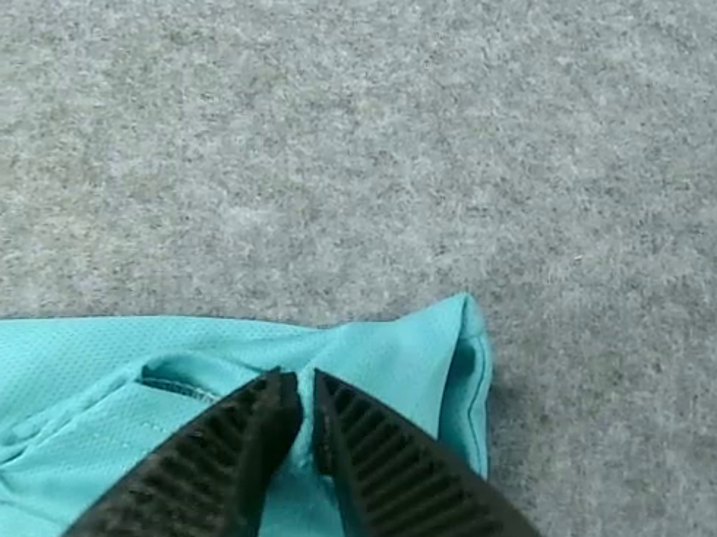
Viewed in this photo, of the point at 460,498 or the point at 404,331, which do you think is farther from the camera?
the point at 404,331

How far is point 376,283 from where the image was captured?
0.184 m

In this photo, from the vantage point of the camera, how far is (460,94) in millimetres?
202

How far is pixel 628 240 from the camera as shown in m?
0.187

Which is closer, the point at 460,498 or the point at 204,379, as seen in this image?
the point at 460,498

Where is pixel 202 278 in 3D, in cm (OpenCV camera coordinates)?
(-4.4, 0.3, 18.6)

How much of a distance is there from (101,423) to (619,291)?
0.137 meters

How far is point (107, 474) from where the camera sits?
0.153 meters

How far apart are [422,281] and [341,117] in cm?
5.6

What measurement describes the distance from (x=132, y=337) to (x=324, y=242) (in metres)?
0.058

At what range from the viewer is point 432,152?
195 mm

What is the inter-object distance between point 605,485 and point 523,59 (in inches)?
4.90

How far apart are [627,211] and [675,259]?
0.018 metres

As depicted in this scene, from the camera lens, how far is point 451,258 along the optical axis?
0.186 meters

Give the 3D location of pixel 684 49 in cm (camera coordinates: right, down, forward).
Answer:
(9.8, -6.6, 20.5)

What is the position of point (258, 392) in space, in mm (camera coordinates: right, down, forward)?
(-19, 23, 124)

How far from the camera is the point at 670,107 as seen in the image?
199mm

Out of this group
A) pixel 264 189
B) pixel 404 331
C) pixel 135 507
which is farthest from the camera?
pixel 264 189

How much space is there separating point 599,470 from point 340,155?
0.362 ft

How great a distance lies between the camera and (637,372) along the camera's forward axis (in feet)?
0.580

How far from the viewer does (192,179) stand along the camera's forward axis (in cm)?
19.5

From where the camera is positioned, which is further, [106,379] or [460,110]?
[460,110]

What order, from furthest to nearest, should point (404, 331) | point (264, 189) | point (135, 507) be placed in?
point (264, 189) > point (404, 331) > point (135, 507)
